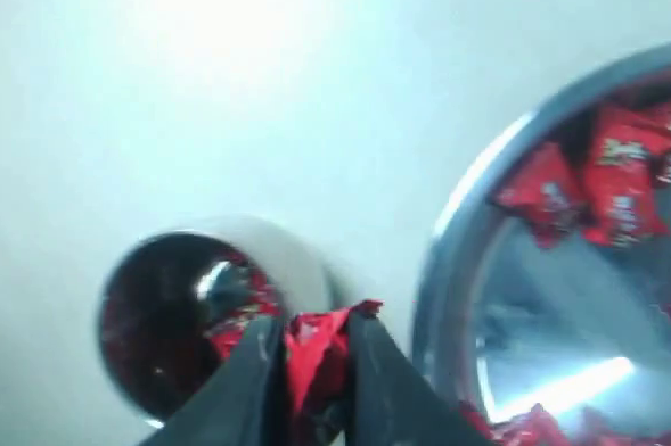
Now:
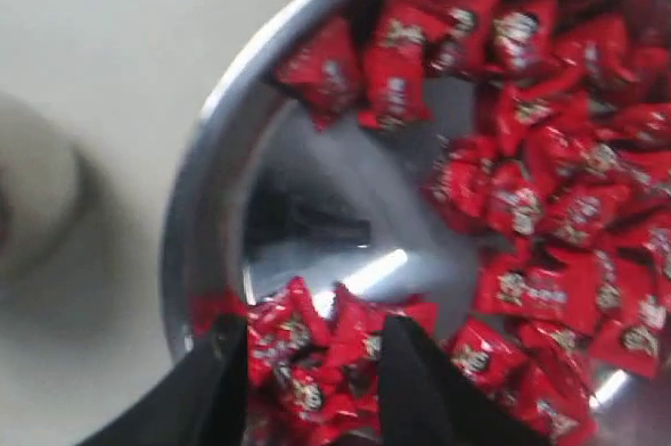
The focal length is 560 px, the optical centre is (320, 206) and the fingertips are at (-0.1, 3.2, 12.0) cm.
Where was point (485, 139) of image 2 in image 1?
out of view
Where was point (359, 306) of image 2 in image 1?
[617, 442]
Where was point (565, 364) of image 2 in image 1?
out of view
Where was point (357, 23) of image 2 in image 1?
[568, 145]
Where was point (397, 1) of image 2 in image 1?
[608, 122]
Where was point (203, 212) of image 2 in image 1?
[444, 327]
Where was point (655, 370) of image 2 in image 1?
out of view
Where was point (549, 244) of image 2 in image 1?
out of view
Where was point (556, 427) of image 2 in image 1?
out of view
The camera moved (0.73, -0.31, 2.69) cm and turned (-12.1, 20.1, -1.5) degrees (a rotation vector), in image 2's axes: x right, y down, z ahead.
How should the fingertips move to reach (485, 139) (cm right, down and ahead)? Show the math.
Same point in image 1: out of view, so can't triangulate
Depth by eye: about 22.3 cm
Right of the camera = (x - centre x) * depth / focal length = (485 - 320) * 22.3 / 560 = 6.6 cm
Down from the camera = (y - centre y) * depth / focal length = (139 - 206) * 22.3 / 560 = -2.7 cm
Offset = (right, down, depth) - fingertips = (6.6, -2.7, 22.3) - (-0.1, 3.2, 12.0) = (6.7, -5.9, 10.3) cm
Between the fingers? no
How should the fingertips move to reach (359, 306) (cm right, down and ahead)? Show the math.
Same point in image 1: (617, 442)
Lens distortion: too large to triangulate
Depth by eye: about 22.0 cm
Right of the camera = (x - centre x) * depth / focal length = (359 - 320) * 22.0 / 560 = 1.5 cm
Down from the camera = (y - centre y) * depth / focal length = (306 - 206) * 22.0 / 560 = 3.9 cm
Offset = (right, down, depth) - fingertips = (1.5, 3.9, 22.0) - (-0.1, 3.2, 12.0) = (1.6, 0.7, 10.0) cm
Between the fingers? no
